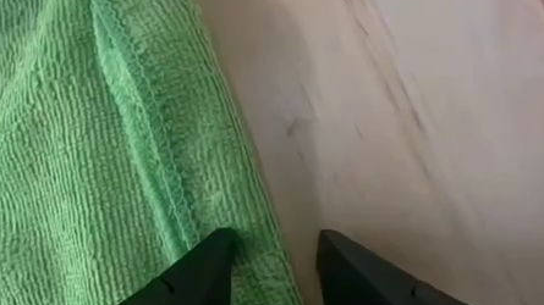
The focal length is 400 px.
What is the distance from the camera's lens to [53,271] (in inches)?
4.77

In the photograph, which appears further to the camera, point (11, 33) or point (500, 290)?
point (11, 33)

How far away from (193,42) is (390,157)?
6.3 centimetres

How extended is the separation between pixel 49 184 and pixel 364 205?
3.89 inches

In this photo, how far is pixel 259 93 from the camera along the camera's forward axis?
0.385ft

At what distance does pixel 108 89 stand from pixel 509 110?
0.113 meters

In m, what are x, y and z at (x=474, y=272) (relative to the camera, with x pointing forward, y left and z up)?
(0.104, -0.053, -0.032)

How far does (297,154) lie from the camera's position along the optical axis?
0.372ft

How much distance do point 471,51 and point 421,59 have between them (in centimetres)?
1.3

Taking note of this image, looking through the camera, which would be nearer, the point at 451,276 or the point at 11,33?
the point at 451,276

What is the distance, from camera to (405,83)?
0.368ft

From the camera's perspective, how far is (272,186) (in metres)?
0.113

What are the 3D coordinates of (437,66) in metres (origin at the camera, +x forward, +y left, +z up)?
(0.112, -0.044, 0.023)

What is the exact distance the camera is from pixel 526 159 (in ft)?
0.344

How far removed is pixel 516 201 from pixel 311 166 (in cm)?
5.3

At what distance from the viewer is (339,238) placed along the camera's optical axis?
0.099 metres

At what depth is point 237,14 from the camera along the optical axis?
0.122 metres

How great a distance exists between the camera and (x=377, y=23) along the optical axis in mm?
115

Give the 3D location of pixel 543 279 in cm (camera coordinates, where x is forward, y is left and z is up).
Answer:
(10.1, -6.8, -3.2)
